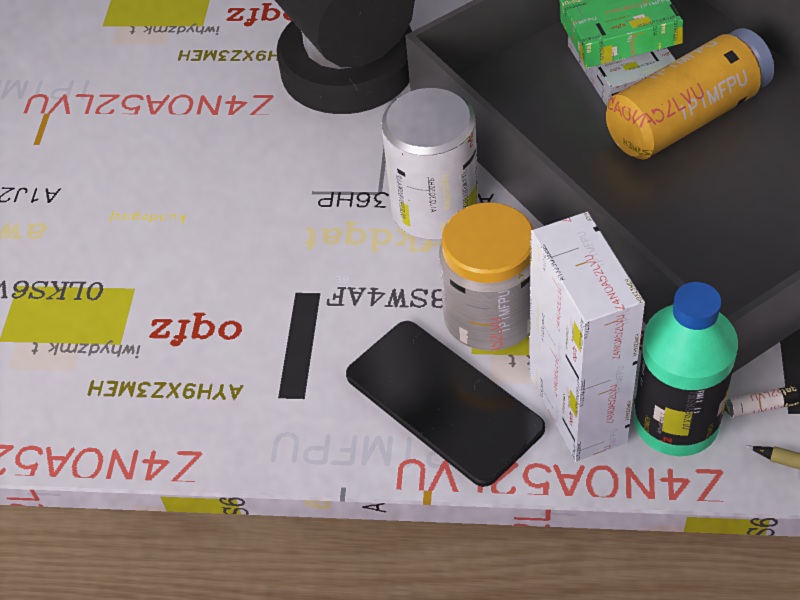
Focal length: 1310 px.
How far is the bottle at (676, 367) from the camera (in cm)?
86.9
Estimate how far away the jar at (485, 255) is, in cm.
103.2
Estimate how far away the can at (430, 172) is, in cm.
108.4
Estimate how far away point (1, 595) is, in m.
1.77
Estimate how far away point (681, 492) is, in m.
0.94
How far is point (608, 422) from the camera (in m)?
0.93
